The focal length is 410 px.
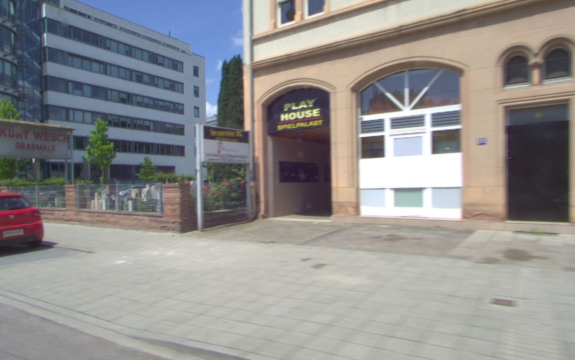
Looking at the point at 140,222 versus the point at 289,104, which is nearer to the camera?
the point at 140,222

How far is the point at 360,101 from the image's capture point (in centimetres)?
1162

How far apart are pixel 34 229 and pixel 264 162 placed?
268 inches

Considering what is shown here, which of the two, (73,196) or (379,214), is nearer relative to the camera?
(379,214)

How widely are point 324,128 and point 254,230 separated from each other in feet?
11.9

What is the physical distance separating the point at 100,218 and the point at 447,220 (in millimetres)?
10552

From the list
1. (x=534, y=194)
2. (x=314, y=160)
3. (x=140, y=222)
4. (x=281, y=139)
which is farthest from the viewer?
(x=314, y=160)

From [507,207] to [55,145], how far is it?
21494mm

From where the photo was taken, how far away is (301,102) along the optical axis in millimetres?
12564

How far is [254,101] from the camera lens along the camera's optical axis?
1340cm

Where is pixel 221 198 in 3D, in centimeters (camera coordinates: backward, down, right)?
(-1288, 58, -211)

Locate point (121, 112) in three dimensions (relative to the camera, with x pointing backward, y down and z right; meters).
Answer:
(-52.02, -8.49, -21.73)

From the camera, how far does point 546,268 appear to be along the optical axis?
626 cm

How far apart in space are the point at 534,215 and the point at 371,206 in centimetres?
383

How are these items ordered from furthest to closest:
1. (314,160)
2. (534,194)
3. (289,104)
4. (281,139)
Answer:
(314,160) → (281,139) → (289,104) → (534,194)

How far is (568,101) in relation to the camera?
8682mm

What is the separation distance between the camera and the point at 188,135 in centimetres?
6248

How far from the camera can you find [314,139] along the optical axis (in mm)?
15194

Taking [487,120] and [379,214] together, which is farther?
[379,214]

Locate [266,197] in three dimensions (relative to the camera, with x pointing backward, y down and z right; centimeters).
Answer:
(-1336, 56, -69)

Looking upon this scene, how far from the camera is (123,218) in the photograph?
12371 millimetres

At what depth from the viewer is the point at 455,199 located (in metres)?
10.2

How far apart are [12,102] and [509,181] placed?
40.2 meters
